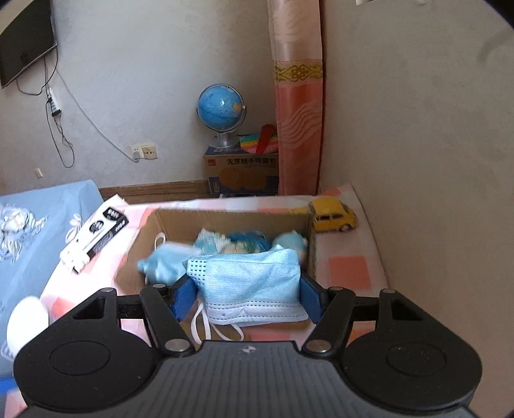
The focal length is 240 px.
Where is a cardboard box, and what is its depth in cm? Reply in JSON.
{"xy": [233, 170], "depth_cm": 102.7}
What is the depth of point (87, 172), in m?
1.355
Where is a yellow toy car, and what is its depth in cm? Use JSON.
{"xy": [332, 215], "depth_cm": 34.9}
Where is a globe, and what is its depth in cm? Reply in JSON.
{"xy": [220, 108], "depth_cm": 88.2}
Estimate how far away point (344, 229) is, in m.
0.360
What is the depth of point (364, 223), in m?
0.373
